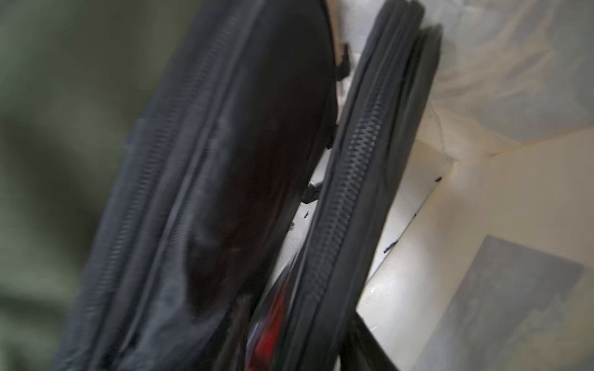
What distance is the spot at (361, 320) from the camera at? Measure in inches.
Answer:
The camera is 2.9 in from the spot at (361, 320).
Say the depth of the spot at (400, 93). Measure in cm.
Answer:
Somewhere near 6.4 cm.
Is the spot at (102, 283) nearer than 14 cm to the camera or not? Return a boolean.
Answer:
true
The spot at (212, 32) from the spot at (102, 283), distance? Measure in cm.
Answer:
It's about 8.3 cm.
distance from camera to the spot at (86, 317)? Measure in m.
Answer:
About 0.066 m from the camera.
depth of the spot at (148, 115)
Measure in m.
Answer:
About 0.065 m from the camera.
